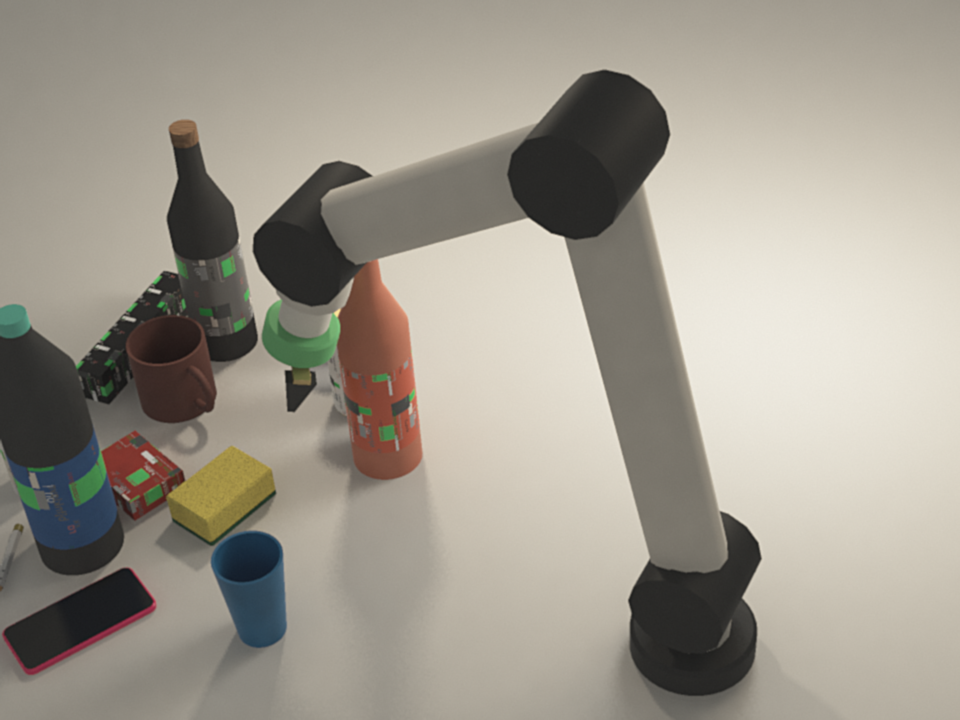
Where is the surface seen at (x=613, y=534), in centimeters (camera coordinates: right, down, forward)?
(13.7, 17.9, 168.0)

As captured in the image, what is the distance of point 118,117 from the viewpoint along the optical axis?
2338mm

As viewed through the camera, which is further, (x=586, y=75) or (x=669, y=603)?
(x=669, y=603)

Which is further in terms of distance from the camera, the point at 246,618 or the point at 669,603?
the point at 246,618

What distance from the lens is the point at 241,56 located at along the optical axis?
96.38 inches

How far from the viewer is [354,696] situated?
5.061ft

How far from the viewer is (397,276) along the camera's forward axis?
202.4 cm

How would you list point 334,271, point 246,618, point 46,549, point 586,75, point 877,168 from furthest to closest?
point 877,168 → point 46,549 → point 246,618 → point 334,271 → point 586,75

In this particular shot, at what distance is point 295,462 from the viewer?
5.857ft

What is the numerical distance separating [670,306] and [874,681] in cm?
45.1

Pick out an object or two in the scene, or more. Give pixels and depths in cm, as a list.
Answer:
- cup (256, 598): 153.5 cm
- sponge (221, 495): 169.9 cm

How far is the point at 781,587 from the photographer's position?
1.614 m

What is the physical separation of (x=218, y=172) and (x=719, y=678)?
106.7 cm

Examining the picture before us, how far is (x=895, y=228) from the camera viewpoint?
204.3 cm

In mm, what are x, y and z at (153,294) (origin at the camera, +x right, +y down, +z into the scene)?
(-389, -78, 1951)

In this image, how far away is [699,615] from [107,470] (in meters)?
0.674

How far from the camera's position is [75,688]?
1568mm

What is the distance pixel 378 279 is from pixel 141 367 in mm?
337
